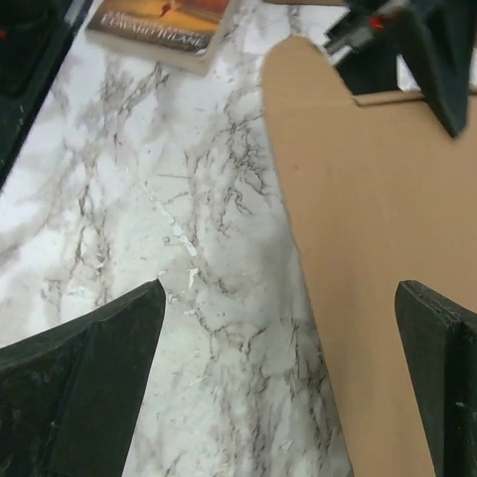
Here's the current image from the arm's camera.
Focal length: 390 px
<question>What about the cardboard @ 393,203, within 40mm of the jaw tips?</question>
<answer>No.</answer>
